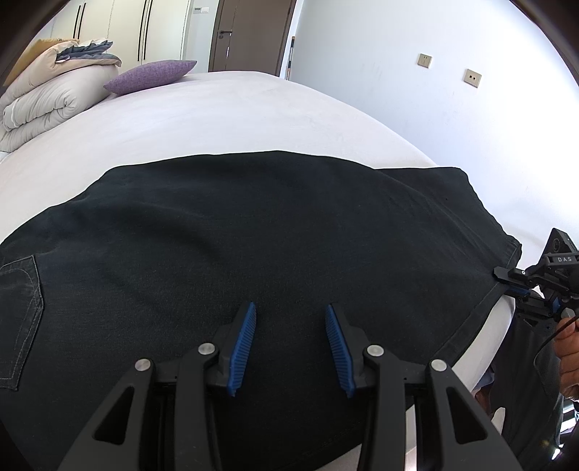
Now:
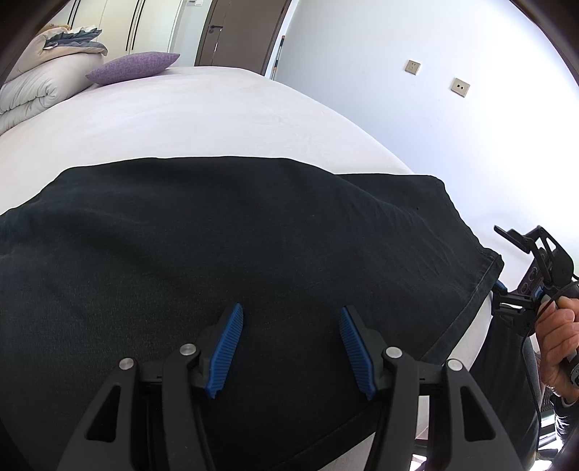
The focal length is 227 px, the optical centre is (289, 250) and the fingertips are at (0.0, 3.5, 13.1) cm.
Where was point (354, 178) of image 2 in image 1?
[388, 172]
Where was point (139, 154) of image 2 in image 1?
[188, 152]
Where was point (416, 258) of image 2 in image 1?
[451, 244]
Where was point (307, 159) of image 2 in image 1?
[346, 156]
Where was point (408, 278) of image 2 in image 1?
[446, 261]
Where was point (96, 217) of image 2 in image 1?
[157, 212]
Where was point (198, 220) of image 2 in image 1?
[263, 213]
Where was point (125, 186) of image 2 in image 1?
[180, 181]
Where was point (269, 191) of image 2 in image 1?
[321, 187]
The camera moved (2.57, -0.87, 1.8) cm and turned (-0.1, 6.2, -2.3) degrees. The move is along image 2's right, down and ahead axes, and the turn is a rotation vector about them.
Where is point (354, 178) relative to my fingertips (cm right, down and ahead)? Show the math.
In image 1: (388, 172)
Lens distortion: too large to triangulate
Depth ~ 22.5 cm
Right of the camera ~ 6.8 cm
Down from the camera ~ -7.6 cm
From the fingertips = (right, down, depth) - fingertips = (6.8, -7.6, 22.5) - (0.0, 3.5, 13.1) = (6.8, -11.1, 9.4) cm
If I closed now, would that point be between the fingertips? no
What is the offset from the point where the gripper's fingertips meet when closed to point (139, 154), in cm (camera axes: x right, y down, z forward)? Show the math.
In image 1: (188, 152)
Lens distortion: too large to triangulate
Depth ~ 19.3 cm
Right of the camera ~ -16.7 cm
Down from the camera ~ -10.6 cm
From the fingertips = (right, down, depth) - fingertips = (-16.7, -10.6, 19.3) - (0.0, 3.5, 13.1) = (-16.7, -14.1, 6.2) cm
If I closed now, would that point be between the fingertips? no
